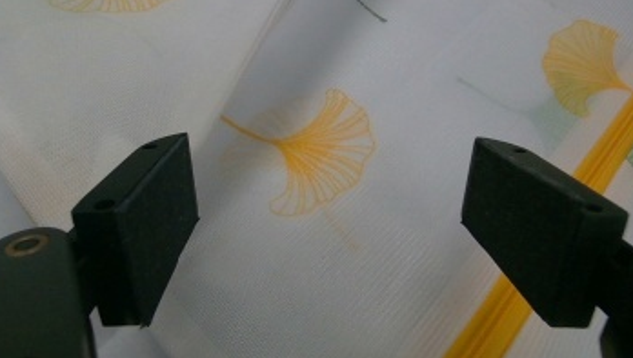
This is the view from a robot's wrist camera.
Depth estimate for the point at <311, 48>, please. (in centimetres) 16 centimetres
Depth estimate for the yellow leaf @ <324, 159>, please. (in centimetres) 14 centimetres
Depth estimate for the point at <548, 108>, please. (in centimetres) 16 centimetres
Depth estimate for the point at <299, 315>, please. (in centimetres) 11 centimetres
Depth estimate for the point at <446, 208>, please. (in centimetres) 13 centimetres
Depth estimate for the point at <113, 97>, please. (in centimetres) 14 centimetres
